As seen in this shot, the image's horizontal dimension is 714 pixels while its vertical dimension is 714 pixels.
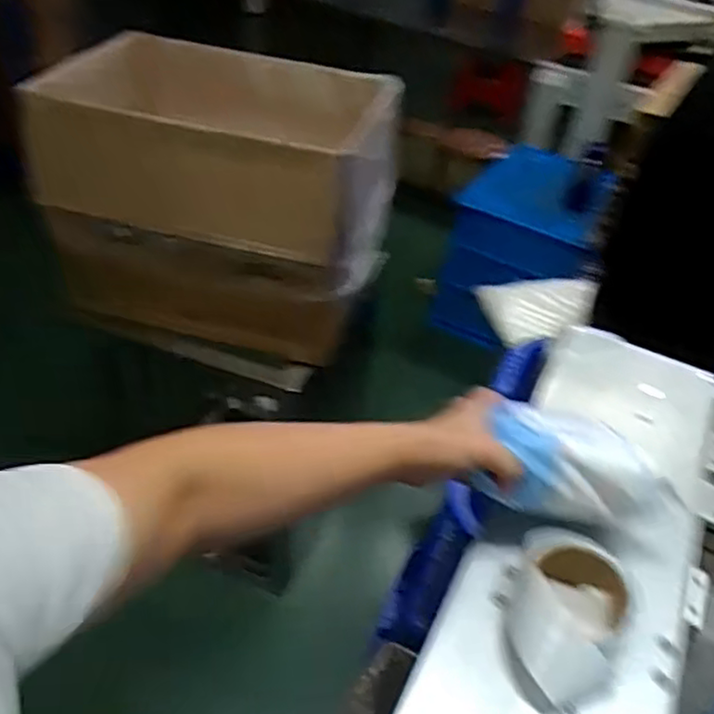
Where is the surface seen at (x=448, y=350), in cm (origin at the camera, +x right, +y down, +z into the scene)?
(29.6, -1.9, 220.4)

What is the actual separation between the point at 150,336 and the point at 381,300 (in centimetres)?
93.1

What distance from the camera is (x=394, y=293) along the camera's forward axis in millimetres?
2108

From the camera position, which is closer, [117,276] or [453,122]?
[117,276]

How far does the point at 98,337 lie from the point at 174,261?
1096 mm

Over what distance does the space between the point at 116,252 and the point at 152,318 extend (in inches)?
5.58

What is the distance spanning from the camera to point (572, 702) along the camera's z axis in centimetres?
50.3

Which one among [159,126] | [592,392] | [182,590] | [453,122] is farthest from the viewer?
[453,122]

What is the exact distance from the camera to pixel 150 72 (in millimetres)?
1217

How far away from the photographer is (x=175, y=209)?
3.252ft

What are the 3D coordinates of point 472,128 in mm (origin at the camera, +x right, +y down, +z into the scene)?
(463, -917, 2731)

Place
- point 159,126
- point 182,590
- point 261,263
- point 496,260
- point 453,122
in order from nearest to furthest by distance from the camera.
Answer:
point 159,126
point 261,263
point 182,590
point 496,260
point 453,122

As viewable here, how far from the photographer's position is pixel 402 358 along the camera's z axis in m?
2.013

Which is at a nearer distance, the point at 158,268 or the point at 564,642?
the point at 564,642

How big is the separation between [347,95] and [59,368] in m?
1.355

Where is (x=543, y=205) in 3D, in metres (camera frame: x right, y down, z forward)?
(0.575, -0.466, 2.094)

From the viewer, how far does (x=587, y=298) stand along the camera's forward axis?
1.567 metres

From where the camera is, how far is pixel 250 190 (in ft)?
3.158

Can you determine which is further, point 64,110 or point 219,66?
point 219,66

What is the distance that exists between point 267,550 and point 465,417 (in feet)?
3.345

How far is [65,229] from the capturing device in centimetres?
108.9

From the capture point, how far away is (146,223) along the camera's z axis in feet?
3.337

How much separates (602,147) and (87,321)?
4.792 feet
